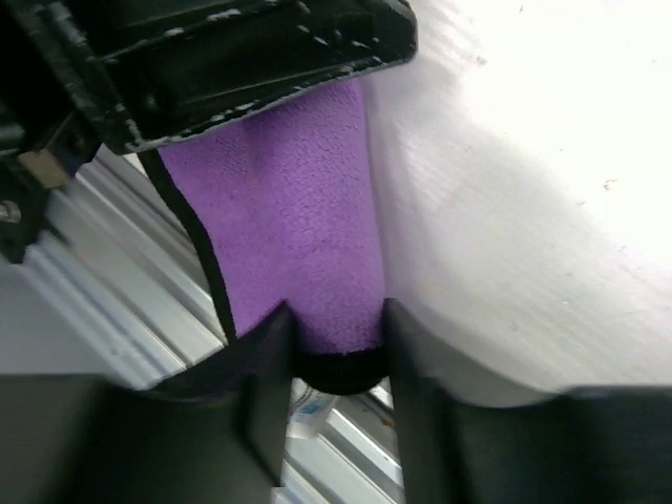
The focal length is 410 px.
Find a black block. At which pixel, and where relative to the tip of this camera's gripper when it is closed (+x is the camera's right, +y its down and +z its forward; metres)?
[252, 51], offset (-0.022, -0.071, -0.044)

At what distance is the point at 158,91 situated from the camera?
10.4 cm

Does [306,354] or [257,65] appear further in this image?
[306,354]

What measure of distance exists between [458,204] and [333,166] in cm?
4.8

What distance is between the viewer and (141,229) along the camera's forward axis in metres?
0.216

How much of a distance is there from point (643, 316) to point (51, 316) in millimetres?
318

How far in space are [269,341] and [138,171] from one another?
15.3 cm

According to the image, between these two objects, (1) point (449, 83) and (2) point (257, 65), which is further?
(1) point (449, 83)

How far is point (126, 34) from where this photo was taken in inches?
3.64

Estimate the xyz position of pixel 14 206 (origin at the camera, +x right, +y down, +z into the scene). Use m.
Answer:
(-0.194, -0.031, 0.239)

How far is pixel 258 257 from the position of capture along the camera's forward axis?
0.511 ft

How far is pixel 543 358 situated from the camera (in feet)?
0.489

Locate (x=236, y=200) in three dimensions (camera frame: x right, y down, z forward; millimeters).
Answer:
(-41, -22, 156)

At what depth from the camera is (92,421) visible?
0.035 metres

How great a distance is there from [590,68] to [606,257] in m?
0.059

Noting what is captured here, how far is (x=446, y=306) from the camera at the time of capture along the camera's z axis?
0.160 metres

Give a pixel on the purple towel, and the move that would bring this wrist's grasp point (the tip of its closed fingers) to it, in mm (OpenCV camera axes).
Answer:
[294, 200], offset (-15, -37, -13)

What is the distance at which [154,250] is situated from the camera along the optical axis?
8.44 inches

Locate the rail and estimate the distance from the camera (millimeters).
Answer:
(101, 278), 237 millimeters

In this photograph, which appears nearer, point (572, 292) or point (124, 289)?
point (572, 292)
